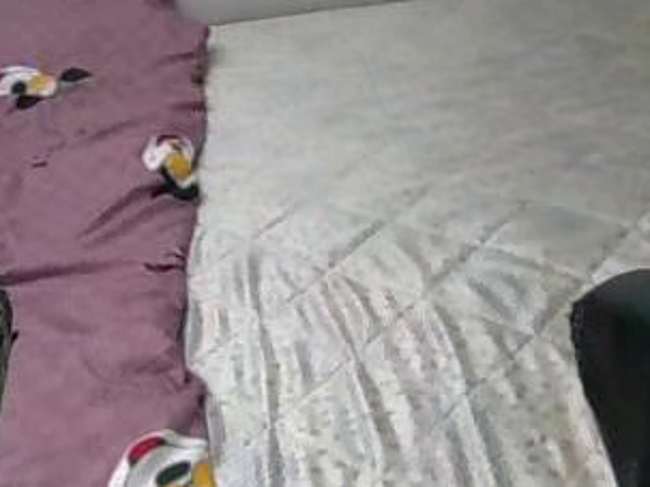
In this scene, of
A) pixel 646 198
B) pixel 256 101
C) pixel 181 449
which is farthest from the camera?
pixel 256 101

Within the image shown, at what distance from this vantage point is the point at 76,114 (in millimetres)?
992

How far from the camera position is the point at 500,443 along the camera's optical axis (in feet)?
1.892

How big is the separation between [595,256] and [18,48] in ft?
2.510

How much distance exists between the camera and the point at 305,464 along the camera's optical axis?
1.867 feet

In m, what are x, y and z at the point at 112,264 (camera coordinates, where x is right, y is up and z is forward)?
(-0.182, -0.019, 0.735)

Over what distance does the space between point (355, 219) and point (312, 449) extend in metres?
0.289

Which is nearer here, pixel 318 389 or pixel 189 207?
pixel 318 389

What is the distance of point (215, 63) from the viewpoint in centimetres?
119.1

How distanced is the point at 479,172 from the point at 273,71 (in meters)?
0.374

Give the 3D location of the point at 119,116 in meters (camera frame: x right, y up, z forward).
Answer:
(-0.234, 0.143, 0.974)

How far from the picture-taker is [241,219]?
2.734 feet

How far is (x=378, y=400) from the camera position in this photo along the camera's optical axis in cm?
61.7

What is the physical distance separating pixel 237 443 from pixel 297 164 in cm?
40.1

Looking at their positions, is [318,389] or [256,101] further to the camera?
[256,101]

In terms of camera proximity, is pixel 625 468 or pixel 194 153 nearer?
pixel 625 468

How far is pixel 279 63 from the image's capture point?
1174 mm

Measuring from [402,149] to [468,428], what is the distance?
0.410m

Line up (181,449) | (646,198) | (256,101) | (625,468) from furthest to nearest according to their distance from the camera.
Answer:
(256,101) → (646,198) → (181,449) → (625,468)

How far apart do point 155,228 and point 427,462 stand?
352 millimetres

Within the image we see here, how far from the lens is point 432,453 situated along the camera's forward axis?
0.572m

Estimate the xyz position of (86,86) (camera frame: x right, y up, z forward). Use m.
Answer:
(-0.295, 0.193, 1.057)

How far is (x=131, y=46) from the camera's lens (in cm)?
112.3
